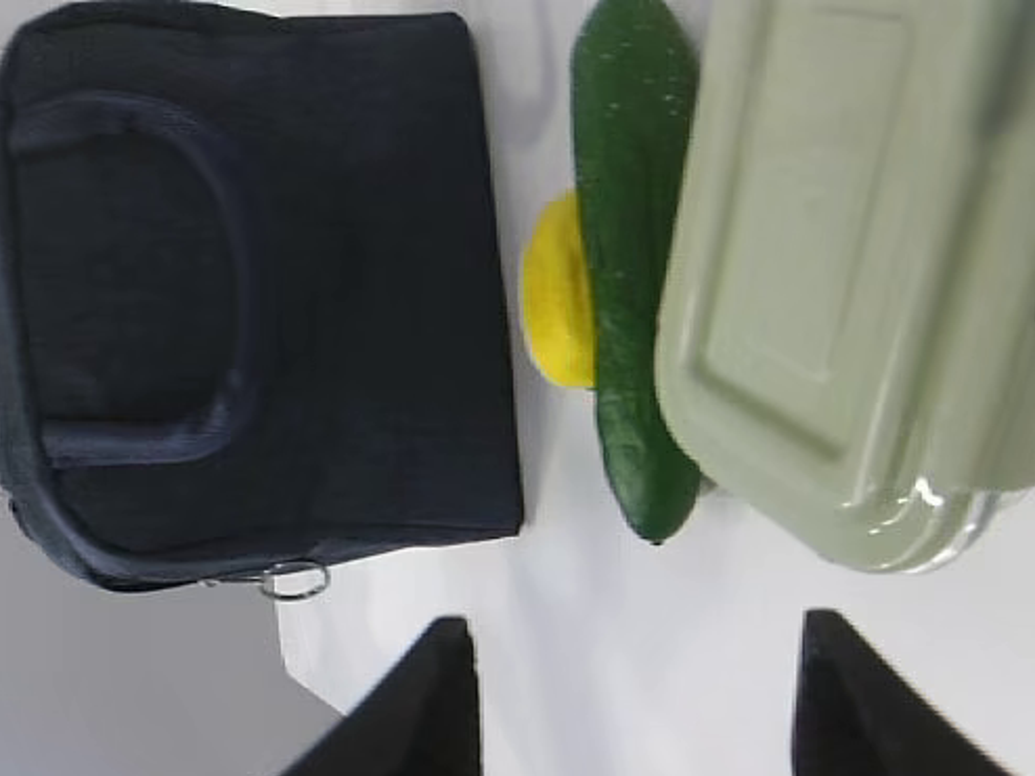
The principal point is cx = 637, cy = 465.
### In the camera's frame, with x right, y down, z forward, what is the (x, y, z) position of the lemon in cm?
-2.7, -6.1, 34.4

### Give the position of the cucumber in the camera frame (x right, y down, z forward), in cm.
0.0, -12.5, 31.9

